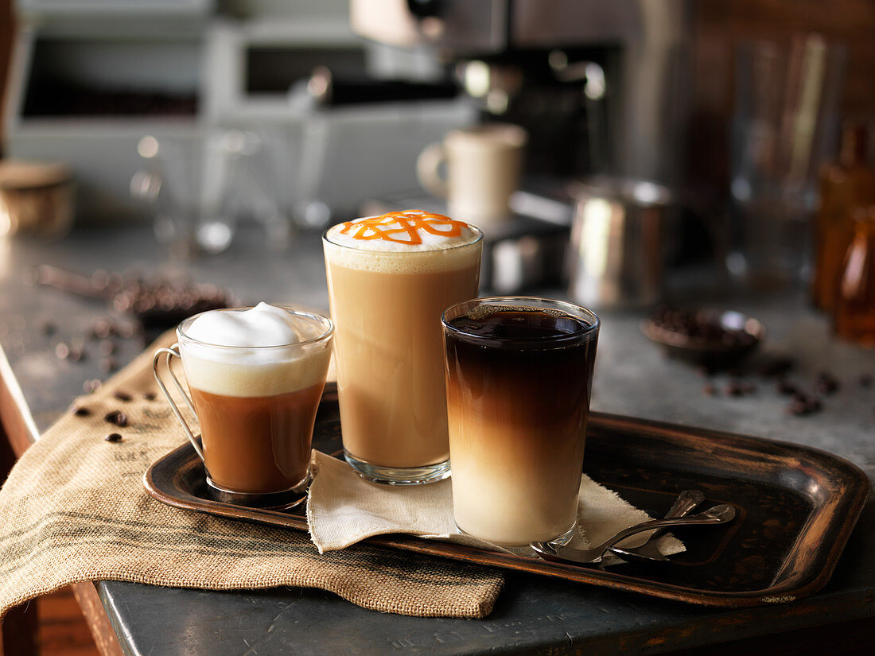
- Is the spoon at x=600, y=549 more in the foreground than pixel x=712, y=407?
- Yes.
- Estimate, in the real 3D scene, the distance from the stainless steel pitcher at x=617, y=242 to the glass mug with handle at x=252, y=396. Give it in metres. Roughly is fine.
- 0.51 m.
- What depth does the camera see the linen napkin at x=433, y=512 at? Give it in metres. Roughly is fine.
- 0.78 m.
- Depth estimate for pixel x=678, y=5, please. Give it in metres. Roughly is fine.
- 1.25 m.
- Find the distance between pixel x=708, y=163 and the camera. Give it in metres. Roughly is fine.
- 1.48 m.
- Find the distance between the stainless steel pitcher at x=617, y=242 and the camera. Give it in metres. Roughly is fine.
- 1.20 m.
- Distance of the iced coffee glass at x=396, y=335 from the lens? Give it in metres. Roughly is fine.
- 0.79 m.
